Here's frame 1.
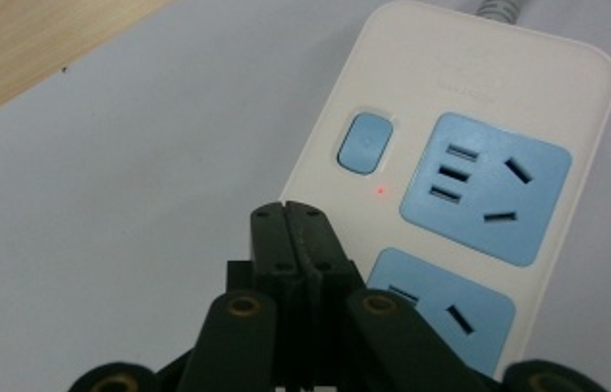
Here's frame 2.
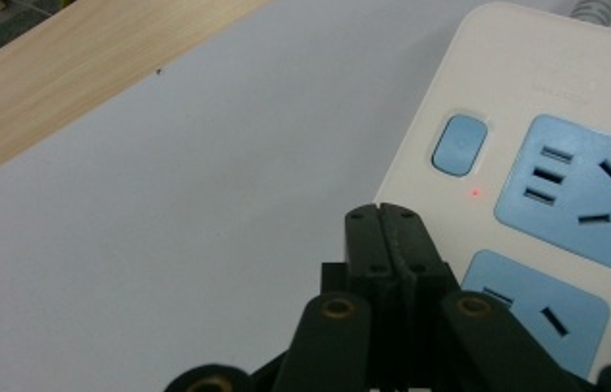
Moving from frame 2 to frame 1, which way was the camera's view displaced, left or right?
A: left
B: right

B: right

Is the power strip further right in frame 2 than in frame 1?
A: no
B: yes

B: yes

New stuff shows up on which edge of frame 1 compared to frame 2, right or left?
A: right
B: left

A: right

